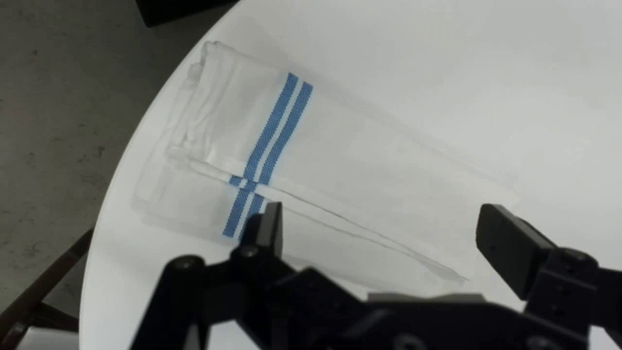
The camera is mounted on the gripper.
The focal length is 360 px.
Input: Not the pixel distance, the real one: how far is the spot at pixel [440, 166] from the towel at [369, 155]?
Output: 7.7cm
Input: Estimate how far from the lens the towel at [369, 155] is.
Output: 34.9cm
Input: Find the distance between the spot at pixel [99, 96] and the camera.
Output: 93.4cm
